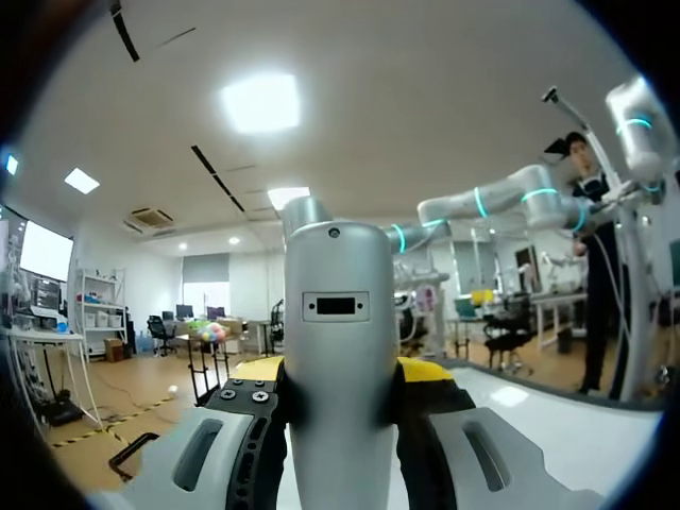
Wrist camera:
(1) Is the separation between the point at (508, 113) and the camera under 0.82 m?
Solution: No
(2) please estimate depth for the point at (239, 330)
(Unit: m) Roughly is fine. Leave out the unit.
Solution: 2.31
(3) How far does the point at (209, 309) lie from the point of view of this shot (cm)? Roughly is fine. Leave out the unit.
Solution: 435
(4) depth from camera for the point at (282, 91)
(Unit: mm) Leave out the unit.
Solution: 1343
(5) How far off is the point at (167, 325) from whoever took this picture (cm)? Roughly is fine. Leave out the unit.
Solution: 347
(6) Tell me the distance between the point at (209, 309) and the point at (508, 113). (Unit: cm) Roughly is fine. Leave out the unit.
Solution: 617
